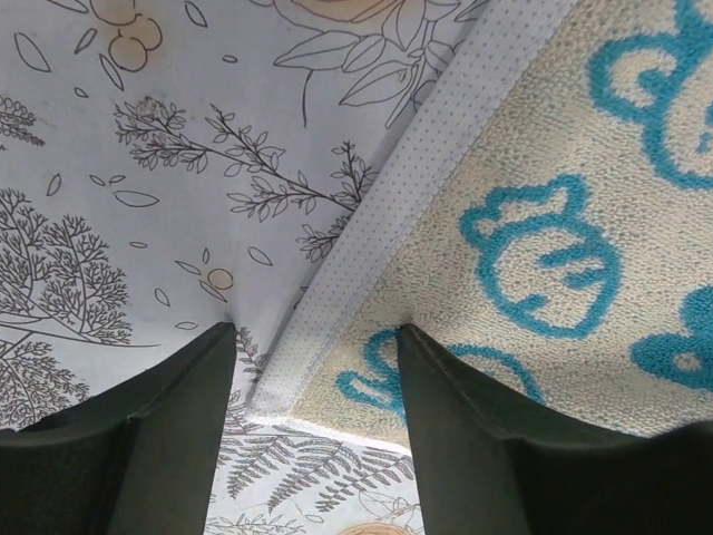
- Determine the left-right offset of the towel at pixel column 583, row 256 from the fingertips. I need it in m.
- 0.075 metres right
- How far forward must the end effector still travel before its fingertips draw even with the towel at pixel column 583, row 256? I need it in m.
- Approximately 0.009 metres
